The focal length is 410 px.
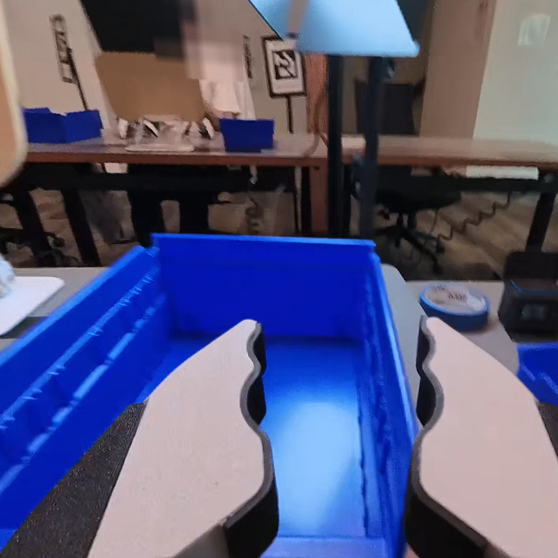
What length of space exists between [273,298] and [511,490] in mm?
369

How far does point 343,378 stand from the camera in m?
0.364

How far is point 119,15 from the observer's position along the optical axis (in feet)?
5.156

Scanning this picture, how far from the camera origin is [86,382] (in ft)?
0.967

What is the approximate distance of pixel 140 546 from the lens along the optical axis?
0.201ft

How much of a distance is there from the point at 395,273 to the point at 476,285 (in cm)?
14.9

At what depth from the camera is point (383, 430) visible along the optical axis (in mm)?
216

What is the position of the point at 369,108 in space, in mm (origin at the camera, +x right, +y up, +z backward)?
(140, 239, -639)

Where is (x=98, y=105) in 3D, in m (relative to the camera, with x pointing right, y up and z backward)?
(-1.606, 1.531, -4.537)

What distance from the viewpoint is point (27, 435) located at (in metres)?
0.239

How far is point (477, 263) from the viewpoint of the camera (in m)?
2.622

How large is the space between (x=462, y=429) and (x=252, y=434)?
0.141 feet

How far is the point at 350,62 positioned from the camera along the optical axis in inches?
108.27

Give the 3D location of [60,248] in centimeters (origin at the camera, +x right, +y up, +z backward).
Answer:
(-132.5, 13.8, -291.9)

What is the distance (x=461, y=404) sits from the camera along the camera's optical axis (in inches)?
3.24
